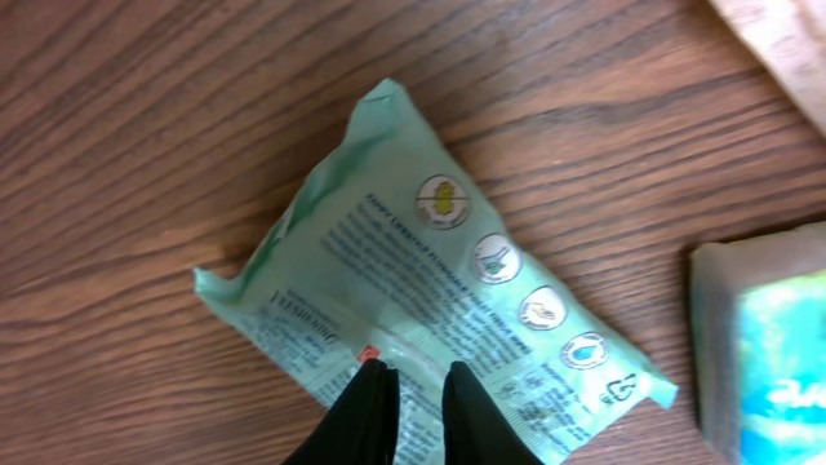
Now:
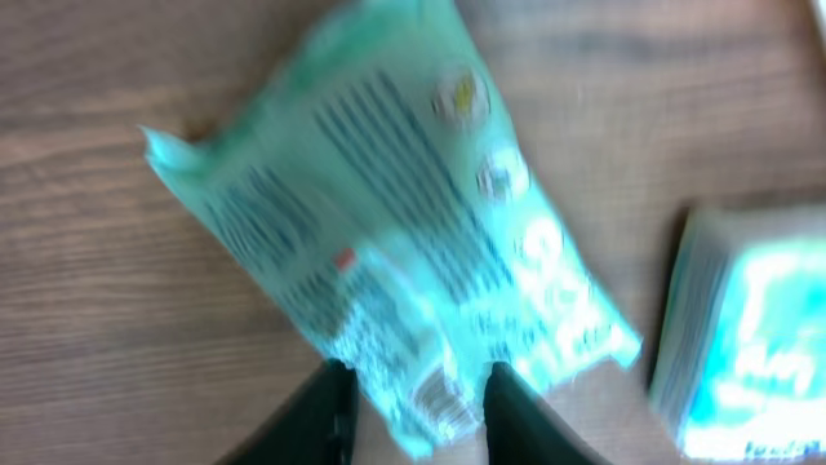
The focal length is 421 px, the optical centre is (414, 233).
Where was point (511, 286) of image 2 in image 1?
[526, 354]
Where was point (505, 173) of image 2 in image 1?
[495, 258]
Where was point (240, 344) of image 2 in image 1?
[296, 430]
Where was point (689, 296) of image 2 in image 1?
[710, 332]
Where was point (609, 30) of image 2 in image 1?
[571, 104]
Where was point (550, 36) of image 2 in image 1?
[518, 120]
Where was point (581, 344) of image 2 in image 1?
[608, 396]
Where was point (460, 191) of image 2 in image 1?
[458, 280]
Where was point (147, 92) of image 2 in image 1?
[189, 228]
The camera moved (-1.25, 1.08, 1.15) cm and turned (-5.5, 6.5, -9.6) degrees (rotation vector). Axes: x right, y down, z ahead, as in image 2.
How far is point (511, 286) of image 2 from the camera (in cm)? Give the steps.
Same point in image 1: (526, 354)
Lens distortion: small
With the camera's turn undone = (526, 354) rotated by (5.5, -6.5, 9.6) degrees = (457, 322)
Shift in x = 457 − 511 = -54 px
Pixels from centre = 457 − 414 = 43 px
Depth = (focal length × move right − pixels from centre × move ahead) / shift = (421 × (-1.25) − 43 × 1.15) / (-54) = (-526.25 − 49.45) / (-54) = -575.7 / (-54) = 10.7 cm
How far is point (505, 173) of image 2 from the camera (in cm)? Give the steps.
Same point in image 1: (495, 258)
Lens distortion: small
With the camera's turn undone = (495, 258) rotated by (5.5, -6.5, 9.6) degrees = (445, 227)
Shift in x = 445 − 505 = -60 px
Pixels from centre = 445 − 414 = 31 px
Depth = (focal length × move right − pixels from centre × move ahead) / shift = (421 × (-1.25) − 31 × 1.15) / (-60) = (-526.25 − 35.65) / (-60) = -561.9 / (-60) = 9.4 cm
